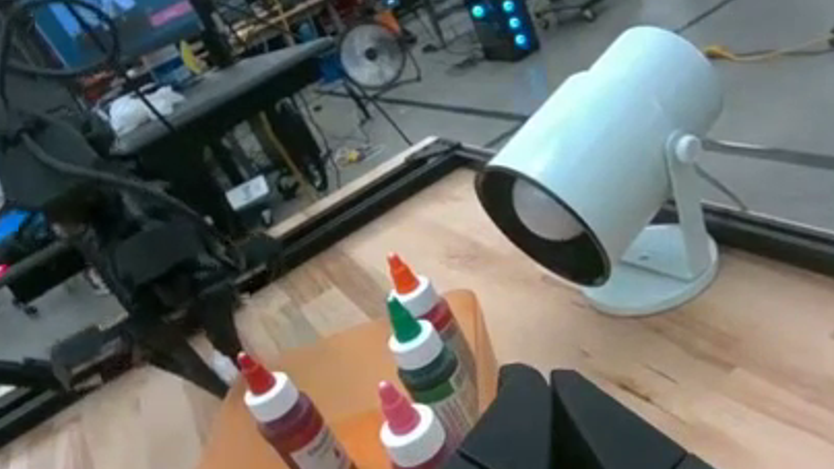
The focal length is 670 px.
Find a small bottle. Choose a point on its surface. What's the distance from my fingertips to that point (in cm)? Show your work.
Where the fingertips would meet: at (549, 395), depth ≈ 10.9 cm
Small bottle: at (290, 424), depth ≈ 38.6 cm
Forward = object depth - fingertip depth = 38.6 - 10.9 = 27.7 cm
Right of the fingertips ≈ -12.2 cm
Down from the fingertips ≈ 6.4 cm
Straight-line distance = √(forward² + right² + down²) = √(27.7² + (-12.2)² + 6.4²) = 30.9 cm
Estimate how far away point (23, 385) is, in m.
0.682
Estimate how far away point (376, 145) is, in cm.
392.7
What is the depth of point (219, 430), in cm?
43.0
